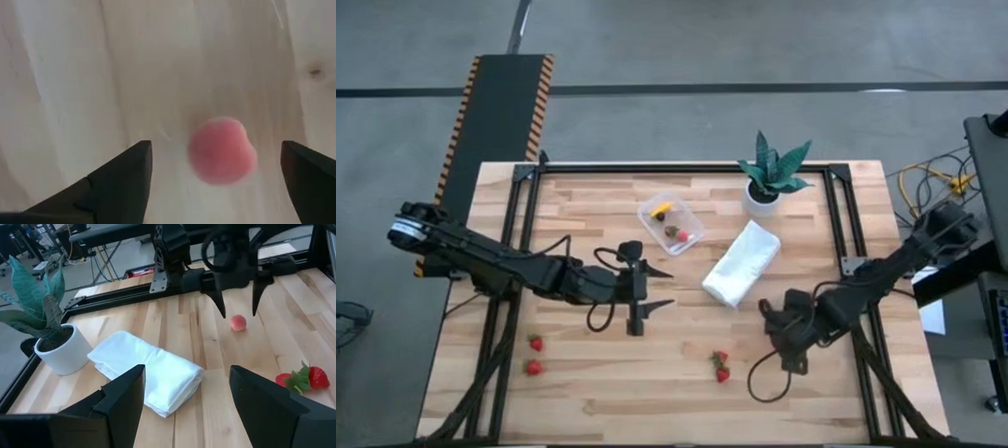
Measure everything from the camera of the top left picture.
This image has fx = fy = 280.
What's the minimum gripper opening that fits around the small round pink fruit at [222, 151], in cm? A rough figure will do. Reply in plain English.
The small round pink fruit at [222, 151] has a width of 3 cm.
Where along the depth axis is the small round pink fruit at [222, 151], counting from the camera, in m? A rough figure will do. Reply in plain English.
The small round pink fruit at [222, 151] appears at a camera distance of 0.13 m.
